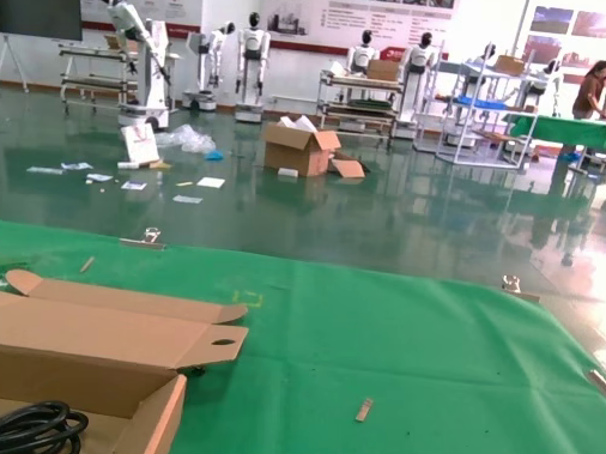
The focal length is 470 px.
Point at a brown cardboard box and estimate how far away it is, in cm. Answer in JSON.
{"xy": [298, 150], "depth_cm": 409.0}
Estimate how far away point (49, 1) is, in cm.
578.9
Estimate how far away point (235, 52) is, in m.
5.834
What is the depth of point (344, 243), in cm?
292.1
